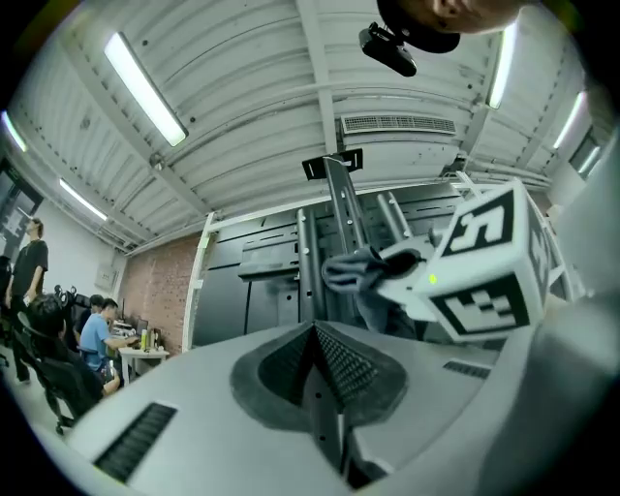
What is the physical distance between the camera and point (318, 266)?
11.83 inches

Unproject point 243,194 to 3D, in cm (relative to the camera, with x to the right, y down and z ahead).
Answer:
(-95.9, -80.5, 195.2)

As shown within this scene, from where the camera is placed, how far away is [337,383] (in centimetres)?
7.3

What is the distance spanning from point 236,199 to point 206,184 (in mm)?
483

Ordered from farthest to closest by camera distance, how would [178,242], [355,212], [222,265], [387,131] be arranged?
[178,242]
[387,131]
[222,265]
[355,212]

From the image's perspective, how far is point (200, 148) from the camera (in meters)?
1.241

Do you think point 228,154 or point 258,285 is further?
point 228,154

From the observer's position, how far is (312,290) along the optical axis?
0.272 metres

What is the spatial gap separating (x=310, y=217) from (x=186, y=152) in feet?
6.575

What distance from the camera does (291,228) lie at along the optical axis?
53.9 centimetres

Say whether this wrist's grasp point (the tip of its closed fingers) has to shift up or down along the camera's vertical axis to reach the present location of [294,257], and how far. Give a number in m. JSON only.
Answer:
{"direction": "up", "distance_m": 0.034}

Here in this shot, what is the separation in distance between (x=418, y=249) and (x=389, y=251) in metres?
0.041

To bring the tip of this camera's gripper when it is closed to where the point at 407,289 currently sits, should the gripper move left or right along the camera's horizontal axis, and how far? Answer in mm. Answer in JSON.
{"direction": "right", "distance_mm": 84}

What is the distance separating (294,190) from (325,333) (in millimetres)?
1992

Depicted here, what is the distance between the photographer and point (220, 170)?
1.549 metres

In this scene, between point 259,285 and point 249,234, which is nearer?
point 259,285

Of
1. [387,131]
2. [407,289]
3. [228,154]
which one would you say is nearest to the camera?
[407,289]

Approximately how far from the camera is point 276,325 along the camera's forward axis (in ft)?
1.221

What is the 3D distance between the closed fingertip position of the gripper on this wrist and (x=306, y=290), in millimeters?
167

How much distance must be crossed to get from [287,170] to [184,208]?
190.3 centimetres

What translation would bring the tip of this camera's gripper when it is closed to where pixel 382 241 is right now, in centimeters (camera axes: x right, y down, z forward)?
(16.3, -7.2, 21.6)

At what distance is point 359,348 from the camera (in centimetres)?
6.7

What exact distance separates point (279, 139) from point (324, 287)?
65.02 inches

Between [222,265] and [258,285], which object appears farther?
[222,265]

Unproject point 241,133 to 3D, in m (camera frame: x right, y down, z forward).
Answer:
(-0.703, -1.206, 1.200)

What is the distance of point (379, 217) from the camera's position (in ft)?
1.169

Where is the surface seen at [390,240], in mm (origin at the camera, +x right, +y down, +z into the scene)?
(184, -20, 308)
